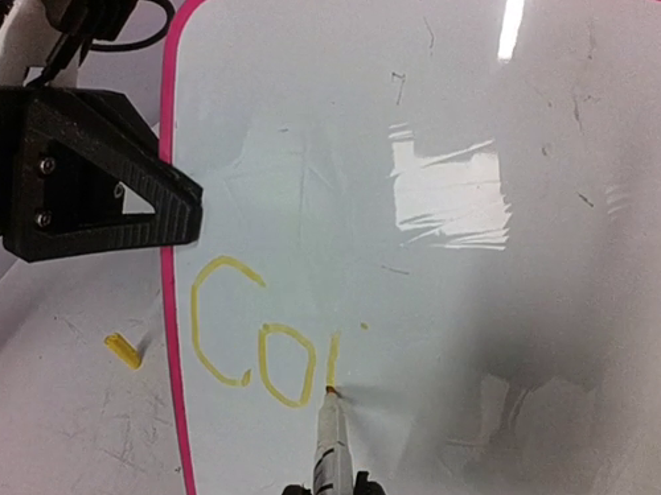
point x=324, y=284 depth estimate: 0.134 m
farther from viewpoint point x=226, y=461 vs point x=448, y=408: Point x=226, y=461
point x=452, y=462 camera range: 0.132 m
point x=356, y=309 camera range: 0.132 m
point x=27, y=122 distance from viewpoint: 0.137 m
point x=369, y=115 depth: 0.116 m
